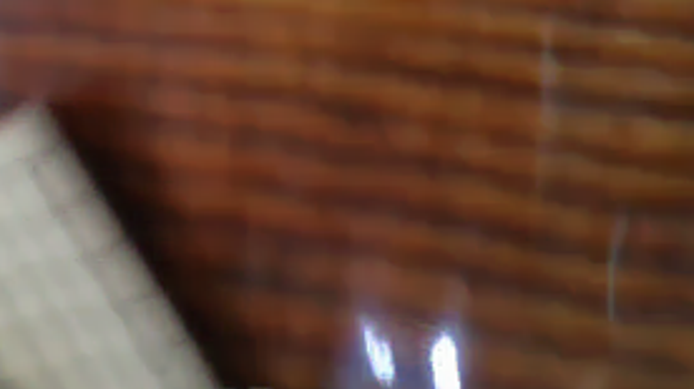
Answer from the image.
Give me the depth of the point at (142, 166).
Estimated at 17.7 inches.

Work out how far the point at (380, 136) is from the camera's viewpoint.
Somewhere near 16.4 inches.

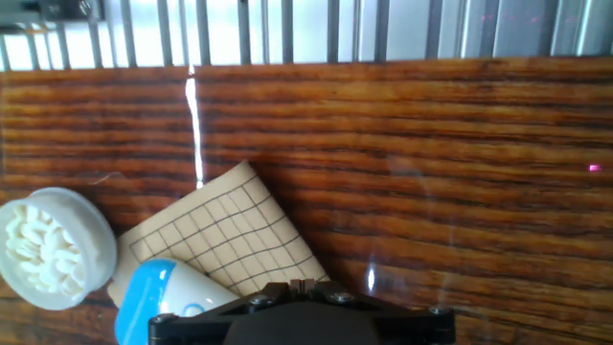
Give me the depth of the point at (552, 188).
Estimated at 13.2 inches.

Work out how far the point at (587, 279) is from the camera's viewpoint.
Somewhere near 13.7 inches.

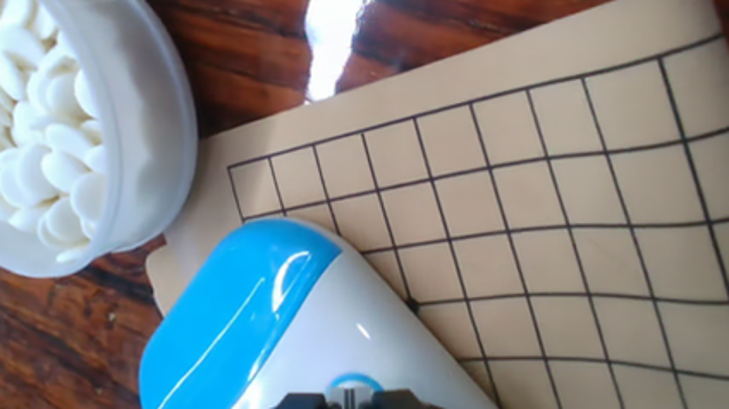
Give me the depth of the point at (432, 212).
Estimated at 10.5 inches.

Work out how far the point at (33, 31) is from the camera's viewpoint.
Somewhere near 11.8 inches.

